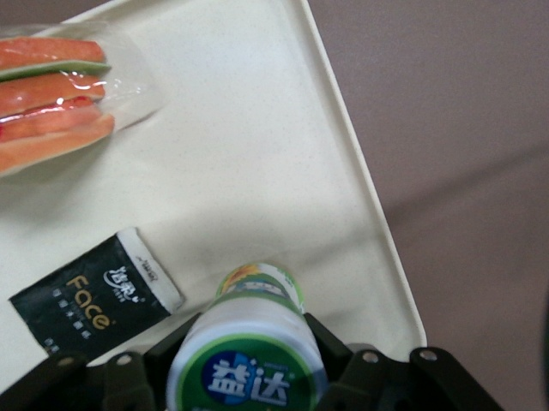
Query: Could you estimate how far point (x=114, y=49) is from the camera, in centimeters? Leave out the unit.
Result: 18.3
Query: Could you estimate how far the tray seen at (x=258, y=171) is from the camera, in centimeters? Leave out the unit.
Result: 19.2
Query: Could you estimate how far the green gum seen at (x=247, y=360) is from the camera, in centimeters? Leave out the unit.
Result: 10.3
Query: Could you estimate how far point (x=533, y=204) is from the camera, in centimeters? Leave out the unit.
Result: 19.3
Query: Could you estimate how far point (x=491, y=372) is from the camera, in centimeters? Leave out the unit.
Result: 20.7
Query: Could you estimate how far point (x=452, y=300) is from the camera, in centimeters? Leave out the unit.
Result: 20.2
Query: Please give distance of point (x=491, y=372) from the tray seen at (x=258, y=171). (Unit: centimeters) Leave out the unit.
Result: 19.4
